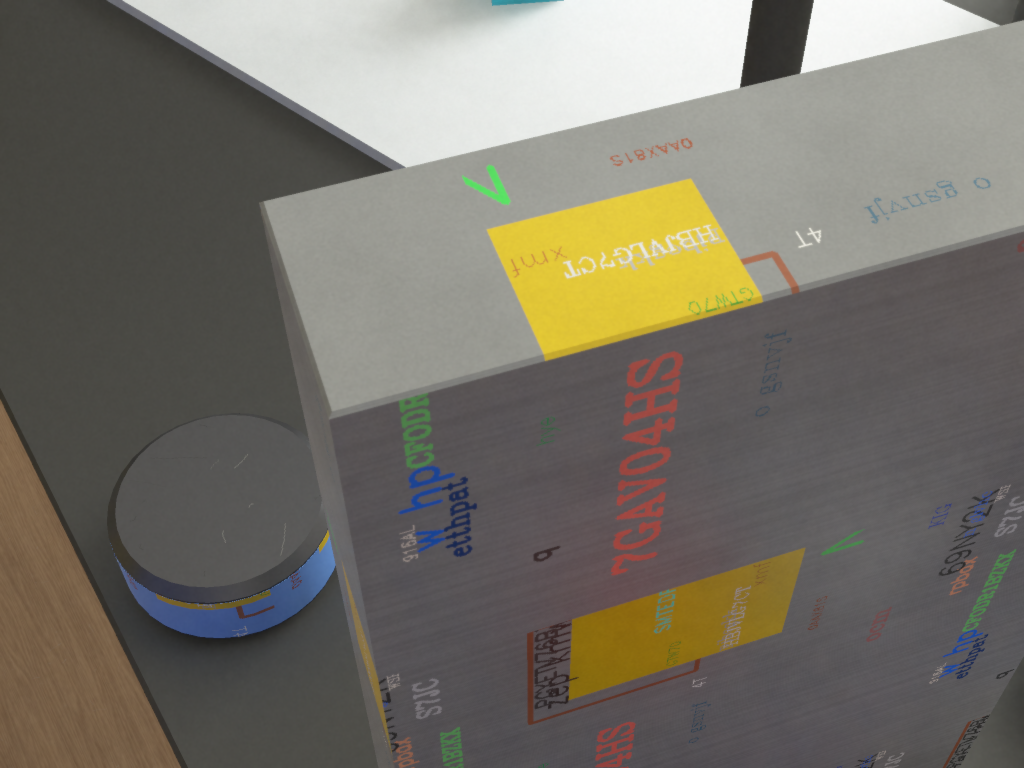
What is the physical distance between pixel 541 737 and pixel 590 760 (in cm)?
2.7

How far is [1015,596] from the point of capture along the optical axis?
377 millimetres

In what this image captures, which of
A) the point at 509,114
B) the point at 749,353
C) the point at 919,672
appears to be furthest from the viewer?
the point at 509,114

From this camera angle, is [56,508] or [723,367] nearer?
[723,367]

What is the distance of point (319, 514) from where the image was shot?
522 mm

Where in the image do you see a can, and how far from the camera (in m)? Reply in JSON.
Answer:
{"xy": [222, 526], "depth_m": 0.518}

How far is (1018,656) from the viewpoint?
1.357 feet

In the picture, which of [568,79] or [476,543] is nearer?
[476,543]

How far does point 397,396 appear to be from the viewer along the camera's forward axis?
0.744 feet

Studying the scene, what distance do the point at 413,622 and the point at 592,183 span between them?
0.310 ft

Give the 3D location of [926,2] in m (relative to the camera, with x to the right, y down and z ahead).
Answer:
(0.220, -0.203, 0.751)

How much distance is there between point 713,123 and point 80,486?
384 millimetres

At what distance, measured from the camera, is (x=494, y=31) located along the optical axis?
0.740 m

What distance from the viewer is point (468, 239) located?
0.813ft

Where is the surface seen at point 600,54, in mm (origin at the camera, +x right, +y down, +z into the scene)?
(46, -170, 727)

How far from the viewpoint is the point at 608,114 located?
2.292 ft

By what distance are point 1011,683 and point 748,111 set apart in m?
0.324

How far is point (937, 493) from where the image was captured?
0.315 m
